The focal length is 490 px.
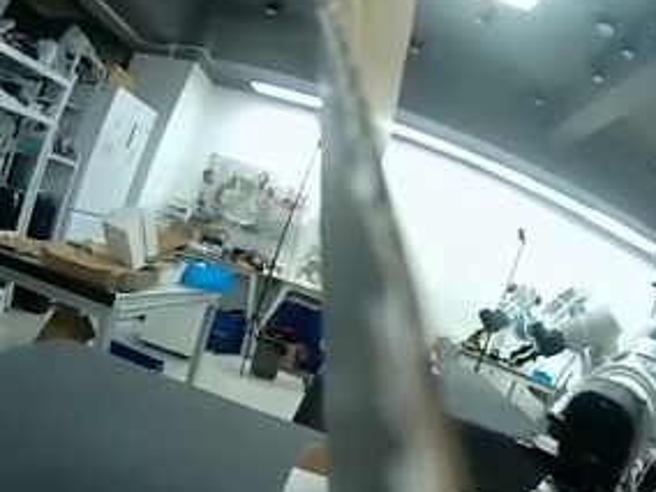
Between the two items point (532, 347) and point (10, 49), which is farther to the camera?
point (10, 49)

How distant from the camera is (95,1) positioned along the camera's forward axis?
346.0cm

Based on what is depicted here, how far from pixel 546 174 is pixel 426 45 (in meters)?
1.744

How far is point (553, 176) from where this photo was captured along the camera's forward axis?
457.8 cm

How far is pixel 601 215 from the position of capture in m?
4.697

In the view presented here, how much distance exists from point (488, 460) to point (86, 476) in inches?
39.71

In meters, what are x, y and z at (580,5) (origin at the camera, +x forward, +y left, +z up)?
(2.673, -1.595, 1.732)

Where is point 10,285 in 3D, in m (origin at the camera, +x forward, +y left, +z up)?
(2.995, 2.293, -0.134)

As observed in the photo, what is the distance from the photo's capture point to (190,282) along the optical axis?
194.1cm

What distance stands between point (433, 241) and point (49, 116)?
362.7cm

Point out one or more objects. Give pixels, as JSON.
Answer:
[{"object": "panel", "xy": [373, 333]}]

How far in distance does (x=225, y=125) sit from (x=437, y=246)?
100.10 inches

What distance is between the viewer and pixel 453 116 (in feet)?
15.191

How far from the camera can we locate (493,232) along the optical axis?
4834 mm

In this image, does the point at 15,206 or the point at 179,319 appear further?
the point at 179,319

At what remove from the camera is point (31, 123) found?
118.08 inches

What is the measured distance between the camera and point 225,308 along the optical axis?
170.30 inches

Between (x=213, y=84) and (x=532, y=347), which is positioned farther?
(x=213, y=84)
